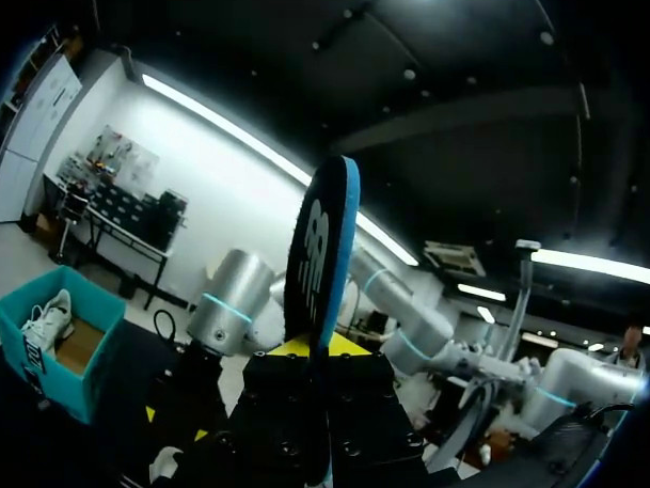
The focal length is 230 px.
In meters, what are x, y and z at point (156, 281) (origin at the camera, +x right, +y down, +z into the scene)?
(-2.238, 0.493, 2.359)

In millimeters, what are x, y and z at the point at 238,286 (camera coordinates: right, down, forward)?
(-139, 69, 340)

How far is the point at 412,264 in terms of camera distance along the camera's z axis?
4628mm

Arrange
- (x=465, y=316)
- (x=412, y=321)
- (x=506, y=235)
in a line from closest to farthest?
(x=412, y=321)
(x=506, y=235)
(x=465, y=316)

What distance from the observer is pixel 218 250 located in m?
2.83

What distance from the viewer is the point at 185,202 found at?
2.29 metres

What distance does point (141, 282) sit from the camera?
2274mm

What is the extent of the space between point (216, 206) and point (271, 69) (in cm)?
196.7

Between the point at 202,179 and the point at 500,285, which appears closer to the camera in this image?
the point at 202,179

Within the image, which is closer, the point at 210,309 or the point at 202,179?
the point at 210,309

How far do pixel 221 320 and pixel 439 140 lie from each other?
9.267 ft

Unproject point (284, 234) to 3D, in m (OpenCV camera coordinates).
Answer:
(-0.603, -0.143, 3.327)

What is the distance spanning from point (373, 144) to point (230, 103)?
194.0 cm

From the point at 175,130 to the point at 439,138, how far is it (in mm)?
3416

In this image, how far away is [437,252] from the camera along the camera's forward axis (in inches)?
141.78

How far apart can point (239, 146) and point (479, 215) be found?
3.85 m

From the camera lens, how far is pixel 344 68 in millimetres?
1831

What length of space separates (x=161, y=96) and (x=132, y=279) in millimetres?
2588

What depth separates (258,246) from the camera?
3131 millimetres

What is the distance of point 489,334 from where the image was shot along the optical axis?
16.959 feet

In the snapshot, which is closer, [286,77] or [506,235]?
[286,77]

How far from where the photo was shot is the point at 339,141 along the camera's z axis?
8.902 feet

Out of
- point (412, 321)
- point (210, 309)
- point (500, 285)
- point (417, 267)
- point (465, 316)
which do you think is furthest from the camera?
point (465, 316)
